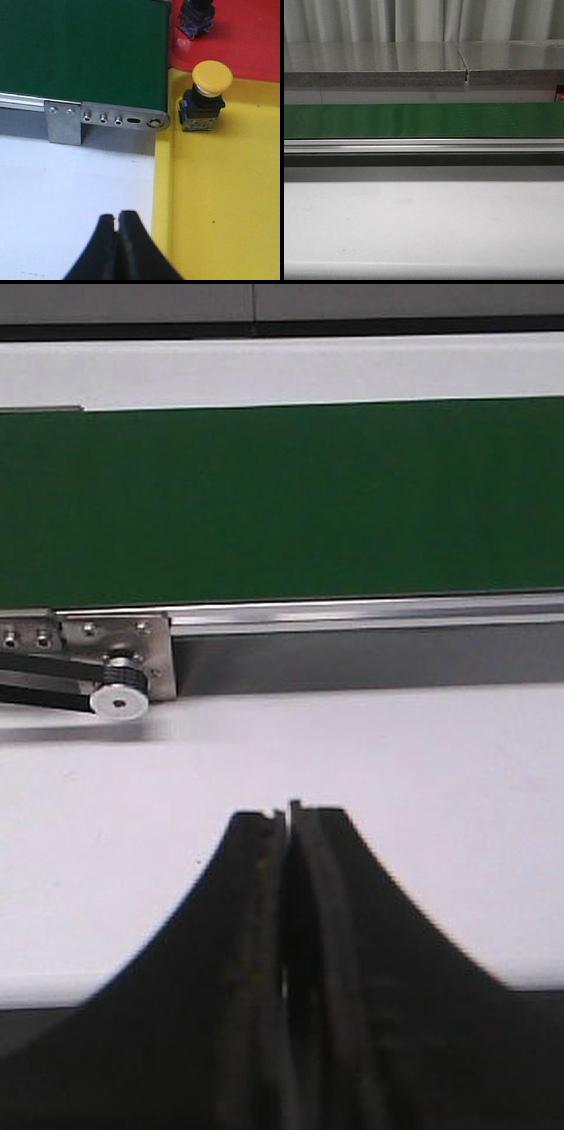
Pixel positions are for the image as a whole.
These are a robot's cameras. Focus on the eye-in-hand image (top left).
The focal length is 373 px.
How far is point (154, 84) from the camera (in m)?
0.347
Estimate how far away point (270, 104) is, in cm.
42.6
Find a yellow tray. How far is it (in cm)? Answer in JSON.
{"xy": [256, 209], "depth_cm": 35.9}
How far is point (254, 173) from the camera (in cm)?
38.1
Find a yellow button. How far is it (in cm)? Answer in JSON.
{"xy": [212, 78], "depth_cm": 34.5}
